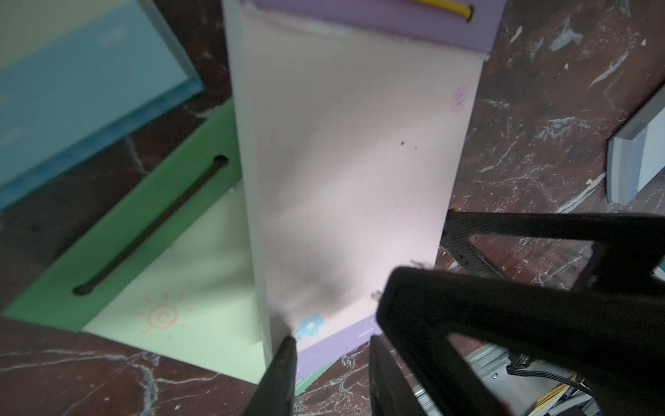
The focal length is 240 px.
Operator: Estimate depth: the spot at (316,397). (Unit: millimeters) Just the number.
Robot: 196
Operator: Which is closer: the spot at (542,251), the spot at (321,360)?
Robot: spot at (321,360)
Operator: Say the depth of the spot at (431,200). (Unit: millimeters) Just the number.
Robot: 111
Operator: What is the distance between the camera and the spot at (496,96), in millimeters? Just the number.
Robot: 131
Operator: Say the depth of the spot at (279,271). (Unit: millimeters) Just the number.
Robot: 82
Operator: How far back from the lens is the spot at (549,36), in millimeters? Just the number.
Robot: 127
